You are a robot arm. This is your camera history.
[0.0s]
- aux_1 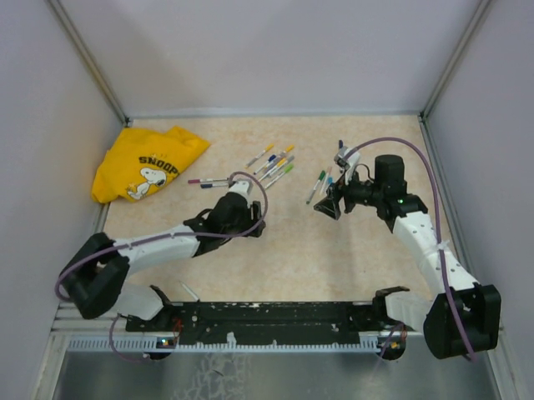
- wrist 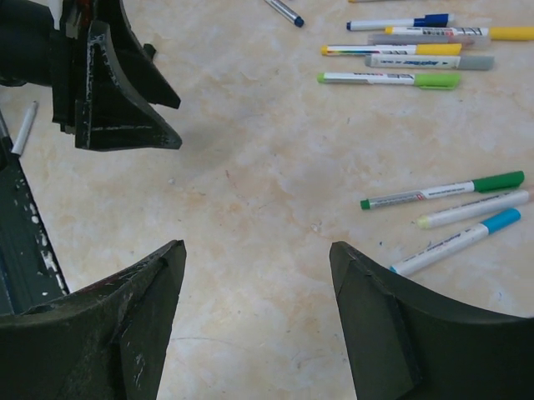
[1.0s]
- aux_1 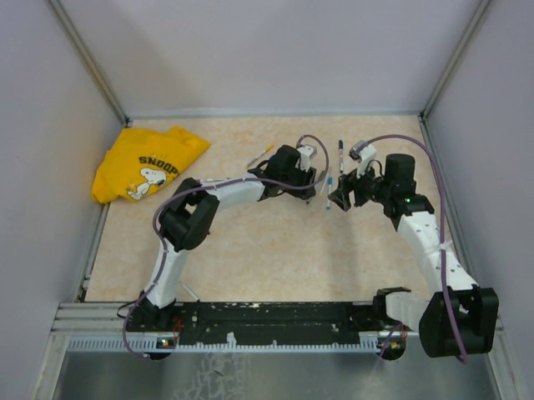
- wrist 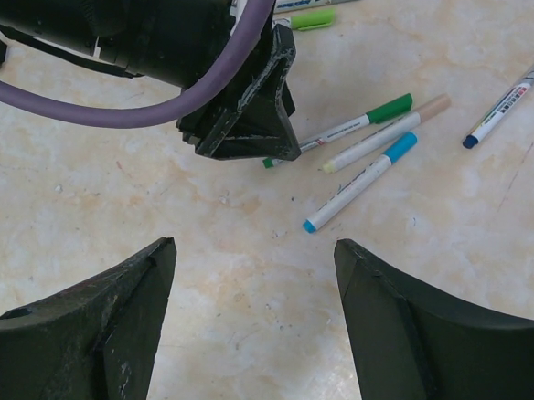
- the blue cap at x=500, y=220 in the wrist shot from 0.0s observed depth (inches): 11.0
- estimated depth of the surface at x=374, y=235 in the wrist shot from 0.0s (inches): 12.1
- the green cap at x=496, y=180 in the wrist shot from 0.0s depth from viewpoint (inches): 11.3
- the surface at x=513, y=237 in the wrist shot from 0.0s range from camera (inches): 11.1
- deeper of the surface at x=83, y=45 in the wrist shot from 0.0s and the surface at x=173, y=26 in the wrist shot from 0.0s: surface at x=173, y=26 in the wrist shot from 0.0s
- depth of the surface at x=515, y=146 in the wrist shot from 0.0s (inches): 11.9
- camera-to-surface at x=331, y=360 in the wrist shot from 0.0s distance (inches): 11.3
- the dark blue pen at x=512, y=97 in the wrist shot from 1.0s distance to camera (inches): 11.8
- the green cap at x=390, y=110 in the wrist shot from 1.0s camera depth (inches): 12.2
